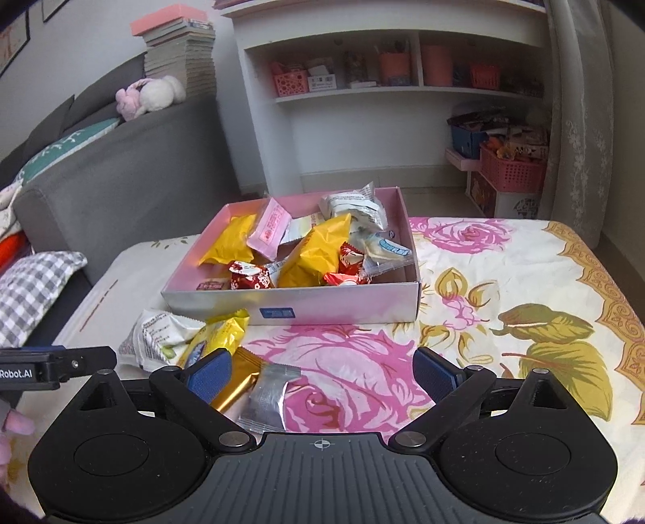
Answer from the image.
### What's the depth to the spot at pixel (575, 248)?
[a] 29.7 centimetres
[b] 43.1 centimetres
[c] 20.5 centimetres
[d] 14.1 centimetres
a

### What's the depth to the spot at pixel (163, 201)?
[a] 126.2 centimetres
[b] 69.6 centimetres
b

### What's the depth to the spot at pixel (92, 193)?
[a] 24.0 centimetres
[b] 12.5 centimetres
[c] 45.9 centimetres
c

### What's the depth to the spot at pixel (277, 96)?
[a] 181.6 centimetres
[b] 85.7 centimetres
b

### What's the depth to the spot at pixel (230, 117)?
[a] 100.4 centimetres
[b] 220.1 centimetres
a

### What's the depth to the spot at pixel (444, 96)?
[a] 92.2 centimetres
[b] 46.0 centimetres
a

